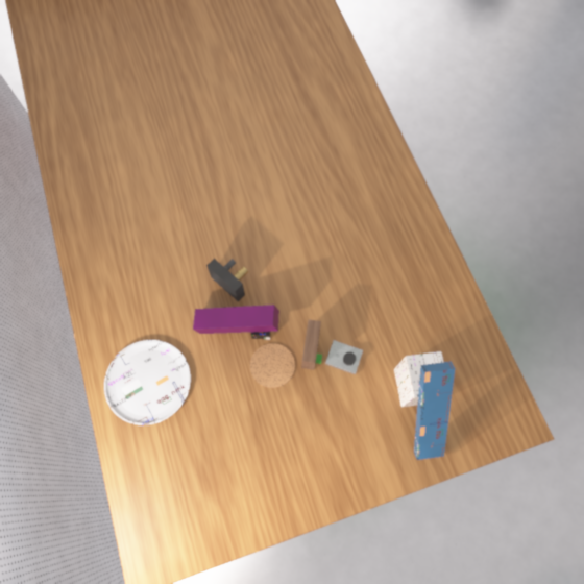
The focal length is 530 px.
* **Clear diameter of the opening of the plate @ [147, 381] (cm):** 16 centimeters
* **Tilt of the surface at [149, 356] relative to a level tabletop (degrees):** 0°
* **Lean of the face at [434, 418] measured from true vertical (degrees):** 37°
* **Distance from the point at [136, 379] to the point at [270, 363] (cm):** 27 centimeters
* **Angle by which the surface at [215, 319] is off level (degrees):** 16°
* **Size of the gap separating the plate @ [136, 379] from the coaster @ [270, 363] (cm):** 12 centimeters
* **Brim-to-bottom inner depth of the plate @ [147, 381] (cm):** 1 centimeter
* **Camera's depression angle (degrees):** 70°
